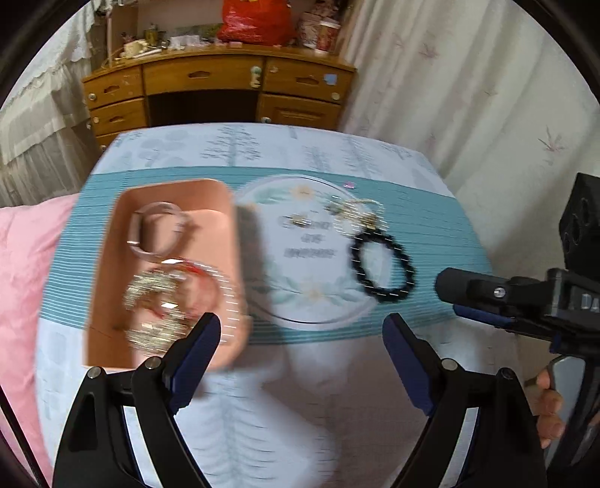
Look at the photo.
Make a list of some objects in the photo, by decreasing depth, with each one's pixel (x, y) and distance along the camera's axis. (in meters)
wooden desk: [291, 86], 0.718 m
gold chain jewelry: [350, 210], 0.288 m
black beaded bracelet: [382, 295], 0.228 m
pink plastic tray: [212, 240], 0.223 m
silver bangle: [136, 221], 0.191 m
silver bangle: [233, 314], 0.188 m

